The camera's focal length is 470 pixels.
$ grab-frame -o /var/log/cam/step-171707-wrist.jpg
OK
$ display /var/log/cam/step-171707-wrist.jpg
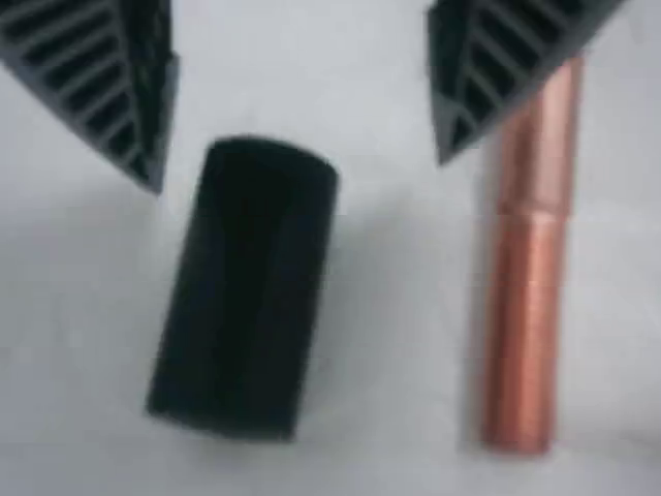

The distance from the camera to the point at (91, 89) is 3 in.
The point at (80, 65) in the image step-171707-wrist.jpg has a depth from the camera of 3 in.
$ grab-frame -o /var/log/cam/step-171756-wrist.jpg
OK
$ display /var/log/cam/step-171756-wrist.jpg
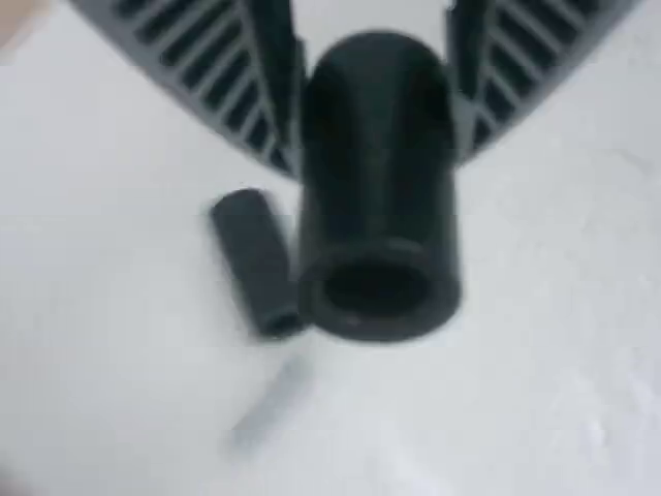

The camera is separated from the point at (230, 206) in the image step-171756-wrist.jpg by 8 in.
